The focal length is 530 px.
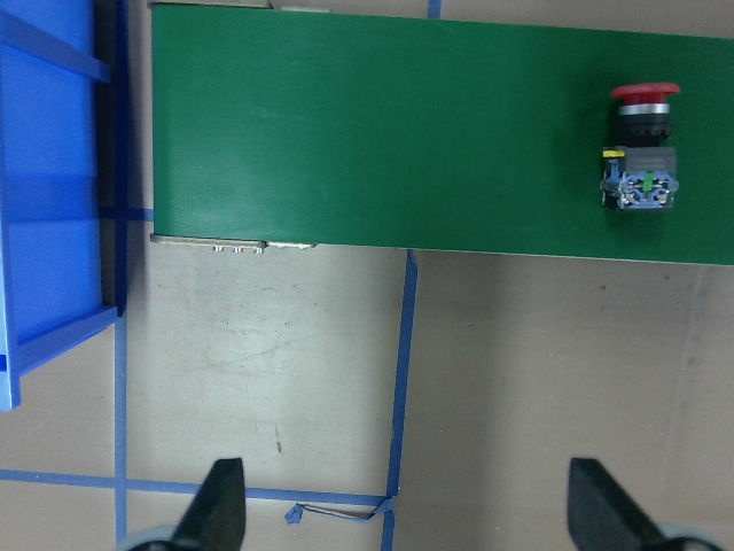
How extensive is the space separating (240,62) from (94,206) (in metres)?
0.173

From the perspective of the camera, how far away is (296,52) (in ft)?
1.143

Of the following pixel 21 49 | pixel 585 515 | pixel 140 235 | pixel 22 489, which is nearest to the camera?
pixel 585 515

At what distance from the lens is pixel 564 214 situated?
0.365 metres

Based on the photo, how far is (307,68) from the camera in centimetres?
35.0

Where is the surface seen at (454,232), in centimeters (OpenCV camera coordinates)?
(5.8, -3.1, 36.6)

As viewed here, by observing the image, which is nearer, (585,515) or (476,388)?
(585,515)

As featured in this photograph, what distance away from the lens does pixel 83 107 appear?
39.3cm

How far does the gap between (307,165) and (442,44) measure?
119 millimetres

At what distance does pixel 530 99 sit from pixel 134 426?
0.411 meters

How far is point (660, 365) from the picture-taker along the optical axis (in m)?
0.453

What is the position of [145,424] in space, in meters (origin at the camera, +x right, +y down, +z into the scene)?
(-0.195, 0.127, 0.460)

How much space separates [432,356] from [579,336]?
0.125 meters

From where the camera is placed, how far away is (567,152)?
0.360 metres

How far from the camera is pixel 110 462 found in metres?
0.466

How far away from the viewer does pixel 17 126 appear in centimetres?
32.0

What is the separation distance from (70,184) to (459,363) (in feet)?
1.088

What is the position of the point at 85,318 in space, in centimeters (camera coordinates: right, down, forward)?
(-21.4, 3.1, 40.0)

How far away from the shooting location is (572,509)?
0.467ft

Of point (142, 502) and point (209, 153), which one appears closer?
point (209, 153)

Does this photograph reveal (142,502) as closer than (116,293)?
No

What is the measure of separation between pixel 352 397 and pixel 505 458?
0.475 feet

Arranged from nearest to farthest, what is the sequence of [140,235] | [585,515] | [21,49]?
[585,515]
[21,49]
[140,235]

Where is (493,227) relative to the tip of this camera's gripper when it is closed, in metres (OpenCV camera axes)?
(0.073, -0.092, 0.205)

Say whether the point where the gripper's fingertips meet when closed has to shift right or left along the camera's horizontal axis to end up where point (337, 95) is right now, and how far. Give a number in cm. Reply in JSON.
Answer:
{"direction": "left", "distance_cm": 3.4}

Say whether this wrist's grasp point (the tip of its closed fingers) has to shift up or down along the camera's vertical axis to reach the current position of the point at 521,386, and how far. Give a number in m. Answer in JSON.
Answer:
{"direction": "down", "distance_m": 0.036}

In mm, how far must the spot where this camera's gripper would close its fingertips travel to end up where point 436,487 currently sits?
339
